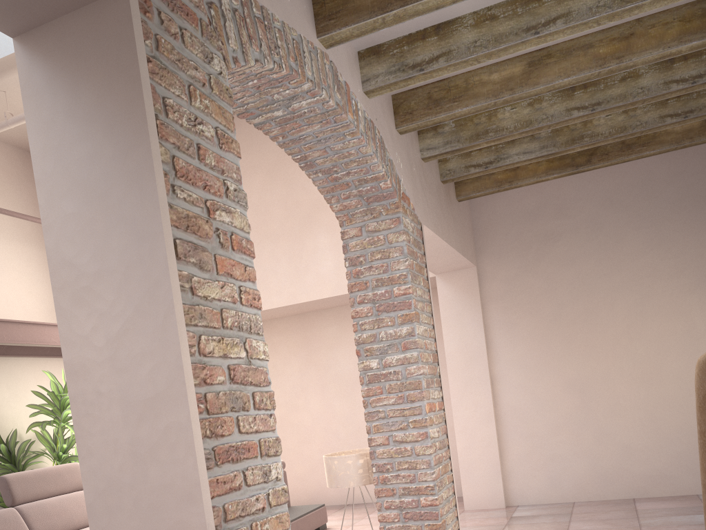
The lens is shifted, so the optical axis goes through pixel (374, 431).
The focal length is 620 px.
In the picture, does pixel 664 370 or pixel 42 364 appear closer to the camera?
pixel 664 370

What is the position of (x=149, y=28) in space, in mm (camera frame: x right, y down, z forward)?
(-571, -1024, 1587)

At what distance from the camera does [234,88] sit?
94.5 inches

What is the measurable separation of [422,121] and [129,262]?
2.57 meters

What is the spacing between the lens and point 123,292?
5.28ft

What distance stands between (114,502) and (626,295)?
15.9 ft

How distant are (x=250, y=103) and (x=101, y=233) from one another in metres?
1.33

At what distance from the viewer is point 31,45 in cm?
164

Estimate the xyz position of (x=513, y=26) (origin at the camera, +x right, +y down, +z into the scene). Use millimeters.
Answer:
(639, -1860, 2870)

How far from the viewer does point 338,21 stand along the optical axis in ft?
8.53

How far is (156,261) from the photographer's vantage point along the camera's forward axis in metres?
1.57

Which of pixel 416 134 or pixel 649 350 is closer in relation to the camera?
pixel 416 134

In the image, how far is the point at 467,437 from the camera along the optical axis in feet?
19.3

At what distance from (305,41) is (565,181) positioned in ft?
11.7

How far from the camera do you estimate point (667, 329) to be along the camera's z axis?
528cm

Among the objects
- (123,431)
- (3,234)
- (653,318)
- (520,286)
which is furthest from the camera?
(3,234)

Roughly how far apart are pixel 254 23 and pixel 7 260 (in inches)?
210

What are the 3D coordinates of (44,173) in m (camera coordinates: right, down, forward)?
(-0.88, -0.69, 1.66)

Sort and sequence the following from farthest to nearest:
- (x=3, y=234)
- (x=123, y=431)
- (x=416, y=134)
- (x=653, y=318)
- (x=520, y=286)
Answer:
(x=3, y=234) > (x=520, y=286) > (x=653, y=318) > (x=416, y=134) > (x=123, y=431)

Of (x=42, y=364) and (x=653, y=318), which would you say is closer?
(x=653, y=318)

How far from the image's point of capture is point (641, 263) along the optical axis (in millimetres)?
5299

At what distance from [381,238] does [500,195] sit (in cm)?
248

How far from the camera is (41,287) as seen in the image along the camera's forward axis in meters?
6.66
